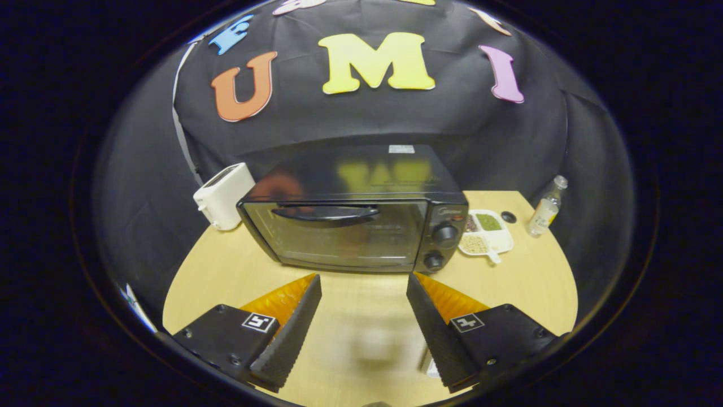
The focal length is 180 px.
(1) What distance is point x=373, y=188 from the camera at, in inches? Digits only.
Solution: 9.1
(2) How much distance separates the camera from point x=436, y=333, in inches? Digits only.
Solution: 2.7
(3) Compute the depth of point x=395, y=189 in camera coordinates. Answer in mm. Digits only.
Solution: 227
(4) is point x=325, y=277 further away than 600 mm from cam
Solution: No.
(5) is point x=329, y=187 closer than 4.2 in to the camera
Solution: No.
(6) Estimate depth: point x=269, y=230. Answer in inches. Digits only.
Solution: 10.8
